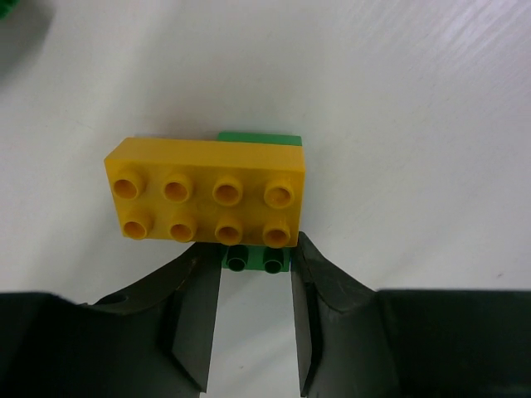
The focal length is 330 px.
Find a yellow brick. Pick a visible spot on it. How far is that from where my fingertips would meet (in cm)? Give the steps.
Where the fingertips would meet: at (254, 238), depth ≈ 14.9 cm
Yellow brick: at (179, 190), depth ≈ 10.3 cm
Forward = object depth - fingertip depth = 10.3 - 14.9 = -4.6 cm
Right of the fingertips ≈ -2.2 cm
Down from the fingertips ≈ -2.0 cm
Distance = sqrt(forward^2 + right^2 + down^2) = sqrt((-4.6)^2 + (-2.2)^2 + (-2.0)^2) = 5.5 cm
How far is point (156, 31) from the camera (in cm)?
11.1
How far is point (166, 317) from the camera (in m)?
0.07
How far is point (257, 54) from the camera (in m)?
0.12
